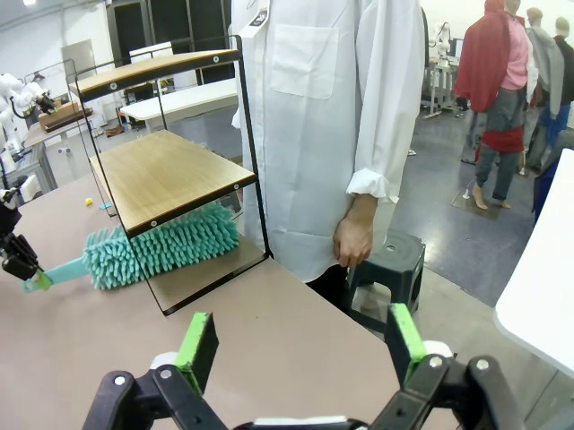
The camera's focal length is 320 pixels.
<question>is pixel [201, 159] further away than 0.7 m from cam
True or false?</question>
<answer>false</answer>
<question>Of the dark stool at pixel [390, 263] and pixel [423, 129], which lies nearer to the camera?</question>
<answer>the dark stool at pixel [390, 263]</answer>
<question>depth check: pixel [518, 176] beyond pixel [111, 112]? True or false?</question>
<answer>false</answer>
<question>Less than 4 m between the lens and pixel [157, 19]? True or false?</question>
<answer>false</answer>
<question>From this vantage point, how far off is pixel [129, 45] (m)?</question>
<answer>5.05 m</answer>
